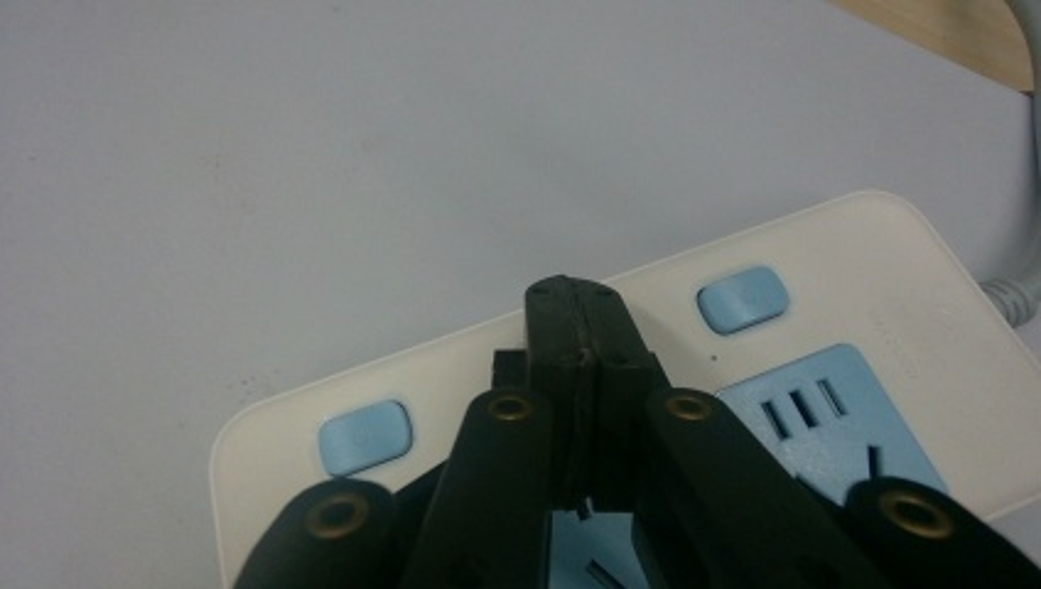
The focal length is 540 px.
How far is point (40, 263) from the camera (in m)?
0.160
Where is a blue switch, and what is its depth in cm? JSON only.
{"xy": [742, 300], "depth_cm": 11.2}
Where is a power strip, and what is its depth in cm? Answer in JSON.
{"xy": [840, 278], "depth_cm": 11.5}
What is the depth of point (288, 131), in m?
0.175
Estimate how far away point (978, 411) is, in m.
0.103
